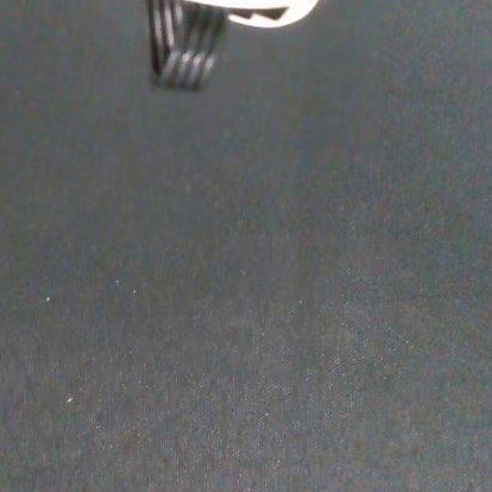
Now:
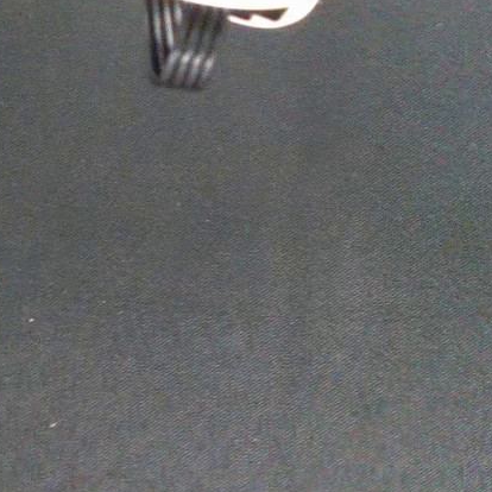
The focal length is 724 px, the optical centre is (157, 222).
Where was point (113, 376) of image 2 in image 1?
[127, 353]
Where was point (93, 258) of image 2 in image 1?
[106, 240]
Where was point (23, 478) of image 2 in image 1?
[40, 453]
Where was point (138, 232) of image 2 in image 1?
[150, 215]
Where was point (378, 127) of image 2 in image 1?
[382, 111]
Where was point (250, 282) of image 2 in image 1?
[258, 262]
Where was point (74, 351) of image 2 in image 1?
[89, 329]
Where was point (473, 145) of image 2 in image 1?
[476, 127]
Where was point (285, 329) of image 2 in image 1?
[294, 308]
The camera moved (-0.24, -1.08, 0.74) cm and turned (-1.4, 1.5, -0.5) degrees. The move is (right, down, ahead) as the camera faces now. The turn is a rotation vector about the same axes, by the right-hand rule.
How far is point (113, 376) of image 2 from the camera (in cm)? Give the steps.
Match in image 1: (127, 353)
Lens distortion: small
Without the rotation = (127, 353) rotated by (1.4, -1.5, 0.5) degrees = (107, 335)
Shift in y = 335 - 376 = -41 px
Pixels from centre = 335 - 222 = 113 px
Depth = (focal length * move down - pixels from centre * move ahead) / shift = (724 * (-1.08) - 113 * 0.74) / (-41) = (-781.92 - 83.62) / (-41) = -865.54 / (-41) = 21.1 cm
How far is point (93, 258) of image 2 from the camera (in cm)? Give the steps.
Match in image 1: (106, 240)
Lens distortion: small
Without the rotation = (106, 240) rotated by (1.4, -1.5, 0.5) degrees = (87, 222)
Shift in y = 222 - 258 = -36 px
Pixels from centre = 222 - 222 = 0 px
Depth = (focal length * move down - pixels from centre * move ahead) / shift = (724 * (-1.08) - 0 * 0.74) / (-36) = (-781.92 - 0) / (-36) = -781.92 / (-36) = 21.7 cm
